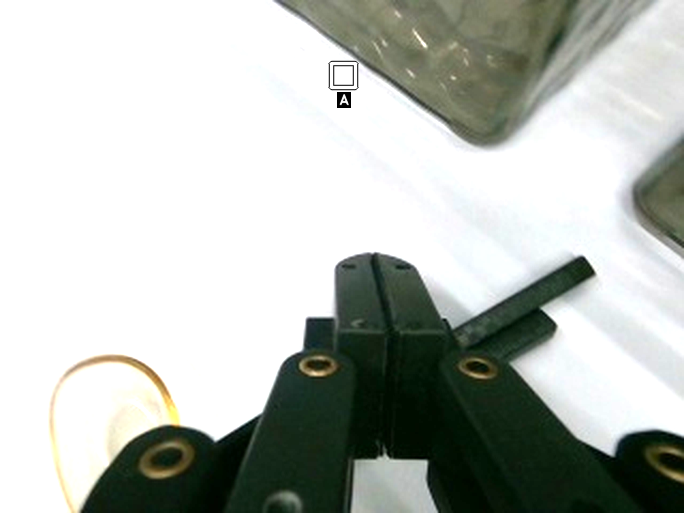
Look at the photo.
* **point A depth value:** 0.144 m
